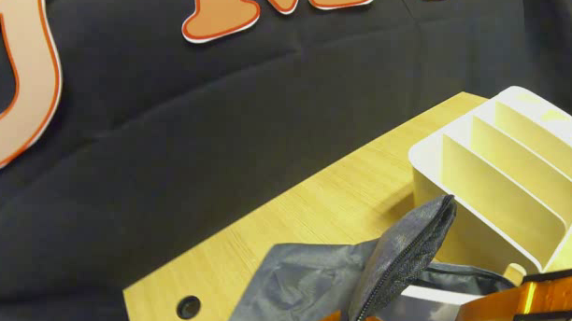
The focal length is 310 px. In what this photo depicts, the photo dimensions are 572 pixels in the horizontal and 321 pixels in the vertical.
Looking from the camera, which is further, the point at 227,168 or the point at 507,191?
the point at 227,168

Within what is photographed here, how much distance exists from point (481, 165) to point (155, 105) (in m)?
0.481

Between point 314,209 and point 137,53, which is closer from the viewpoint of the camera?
point 137,53

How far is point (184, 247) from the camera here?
1.903 ft

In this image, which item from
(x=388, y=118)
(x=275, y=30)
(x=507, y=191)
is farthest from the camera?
(x=388, y=118)

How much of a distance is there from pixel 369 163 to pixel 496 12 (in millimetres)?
699

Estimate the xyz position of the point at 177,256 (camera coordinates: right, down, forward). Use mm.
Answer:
(-241, 220, 580)

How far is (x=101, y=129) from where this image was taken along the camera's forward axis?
38.7 centimetres

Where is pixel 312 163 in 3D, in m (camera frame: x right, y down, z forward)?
(0.058, 0.008, 0.649)

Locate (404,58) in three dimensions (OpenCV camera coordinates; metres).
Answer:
(0.256, -0.276, 0.612)

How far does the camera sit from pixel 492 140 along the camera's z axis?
391mm

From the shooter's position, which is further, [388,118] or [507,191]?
[388,118]

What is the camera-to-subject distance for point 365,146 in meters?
0.716

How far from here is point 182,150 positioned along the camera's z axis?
482 mm

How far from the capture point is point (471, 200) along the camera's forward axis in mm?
385

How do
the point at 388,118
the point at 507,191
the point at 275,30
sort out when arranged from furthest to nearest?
1. the point at 388,118
2. the point at 275,30
3. the point at 507,191

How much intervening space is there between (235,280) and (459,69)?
838 millimetres

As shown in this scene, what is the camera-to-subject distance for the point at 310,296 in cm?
38.6

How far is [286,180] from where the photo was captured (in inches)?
24.98

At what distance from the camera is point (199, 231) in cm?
58.0

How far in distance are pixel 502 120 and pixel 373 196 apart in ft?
0.993

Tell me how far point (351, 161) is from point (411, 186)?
166 millimetres

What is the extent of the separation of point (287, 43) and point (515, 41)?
2.898ft
